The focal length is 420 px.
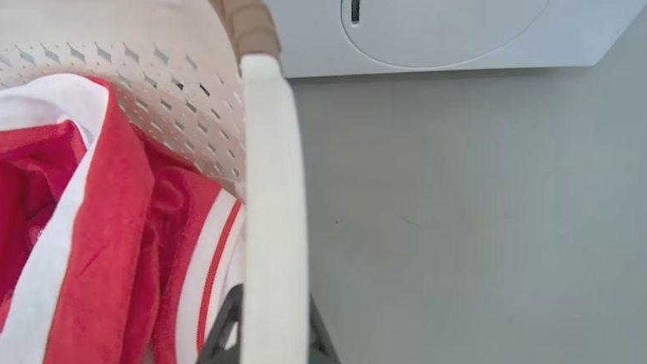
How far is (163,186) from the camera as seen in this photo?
0.18m

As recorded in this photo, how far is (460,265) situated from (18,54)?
239 millimetres

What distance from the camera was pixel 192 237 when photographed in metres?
0.17

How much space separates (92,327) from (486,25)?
22.8 cm

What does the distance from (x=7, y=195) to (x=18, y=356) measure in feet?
0.25

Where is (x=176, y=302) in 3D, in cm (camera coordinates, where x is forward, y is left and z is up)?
(16.2, 6.1, -5.0)

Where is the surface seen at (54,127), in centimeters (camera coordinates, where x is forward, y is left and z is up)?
(16.8, 11.8, 2.5)

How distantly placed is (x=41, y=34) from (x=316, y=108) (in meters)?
0.16

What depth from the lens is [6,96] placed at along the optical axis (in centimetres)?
16.5

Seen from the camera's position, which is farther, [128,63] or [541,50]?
[541,50]

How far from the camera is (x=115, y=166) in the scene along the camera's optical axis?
161 millimetres

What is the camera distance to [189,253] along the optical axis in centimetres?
16.9

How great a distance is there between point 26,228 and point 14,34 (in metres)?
0.09

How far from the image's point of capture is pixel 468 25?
0.737 feet

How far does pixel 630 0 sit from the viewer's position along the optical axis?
0.21 m

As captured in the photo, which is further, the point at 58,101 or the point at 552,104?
the point at 552,104

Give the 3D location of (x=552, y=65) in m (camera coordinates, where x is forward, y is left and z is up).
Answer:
(0.254, -0.126, 0.063)

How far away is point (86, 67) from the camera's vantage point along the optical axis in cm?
17.0

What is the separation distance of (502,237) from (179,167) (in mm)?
173

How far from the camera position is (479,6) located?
211 millimetres
